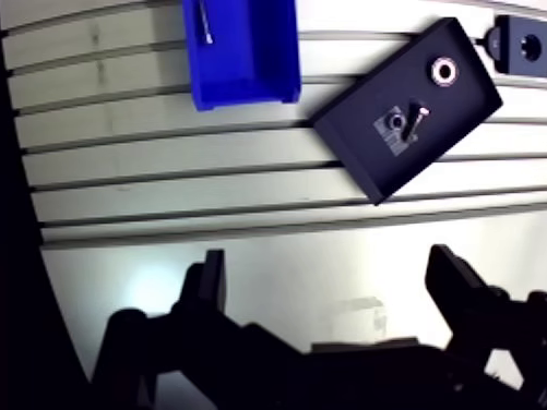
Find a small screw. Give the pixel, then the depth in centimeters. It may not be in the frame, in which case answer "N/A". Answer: (419, 118), 45.7 cm
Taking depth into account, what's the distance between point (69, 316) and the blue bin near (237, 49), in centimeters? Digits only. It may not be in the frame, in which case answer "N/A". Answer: 41.9
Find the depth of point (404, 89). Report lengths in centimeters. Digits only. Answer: 45.5
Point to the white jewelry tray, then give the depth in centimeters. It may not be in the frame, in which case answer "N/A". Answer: N/A
